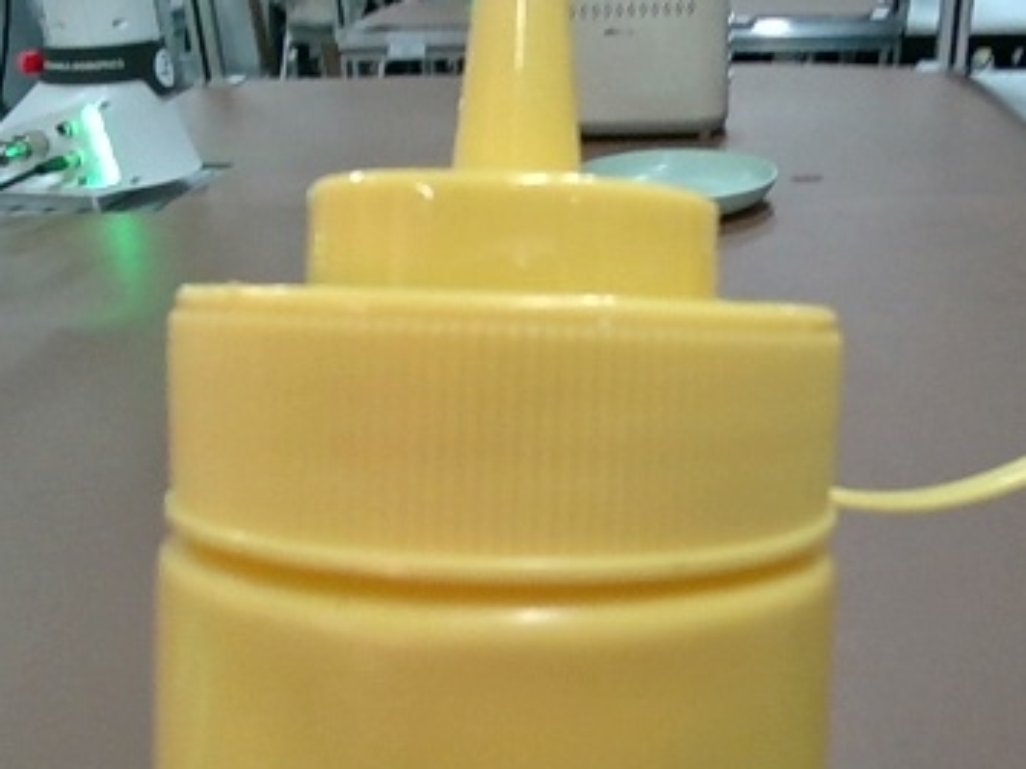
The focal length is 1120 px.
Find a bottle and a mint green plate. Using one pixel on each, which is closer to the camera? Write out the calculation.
Bottle: pixel (492, 651), depth ≈ 7.8 cm
Mint green plate: pixel (723, 174), depth ≈ 106.9 cm
Depths: 7.8 < 106.9
Closer to the camera: bottle
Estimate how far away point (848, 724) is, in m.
0.41
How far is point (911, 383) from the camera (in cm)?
68.3
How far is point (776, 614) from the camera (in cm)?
9.0
